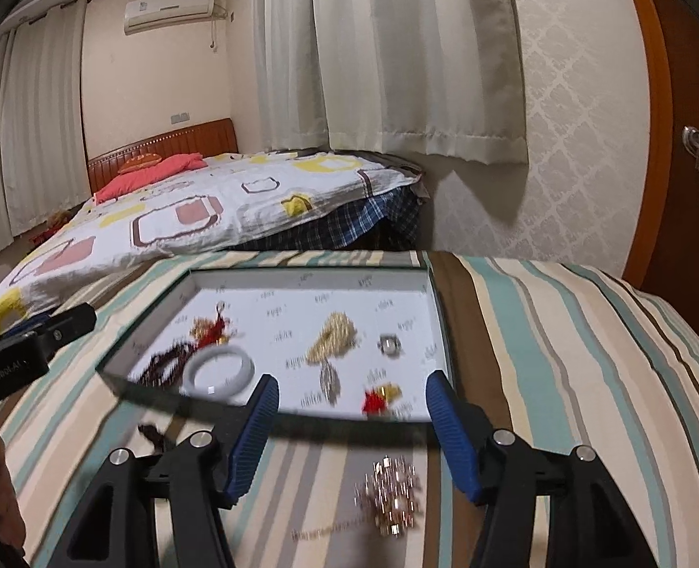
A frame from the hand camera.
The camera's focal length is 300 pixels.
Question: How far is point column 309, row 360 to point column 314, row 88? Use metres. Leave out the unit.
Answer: 1.301

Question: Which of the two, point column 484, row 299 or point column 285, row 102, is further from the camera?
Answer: point column 285, row 102

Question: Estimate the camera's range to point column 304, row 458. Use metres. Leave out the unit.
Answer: 0.179

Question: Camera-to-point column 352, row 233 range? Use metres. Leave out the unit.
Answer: 0.879

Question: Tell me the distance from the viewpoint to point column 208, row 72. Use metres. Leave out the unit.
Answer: 2.006

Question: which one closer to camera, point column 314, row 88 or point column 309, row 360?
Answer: point column 309, row 360

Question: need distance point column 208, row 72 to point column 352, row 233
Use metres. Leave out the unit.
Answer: 2.501

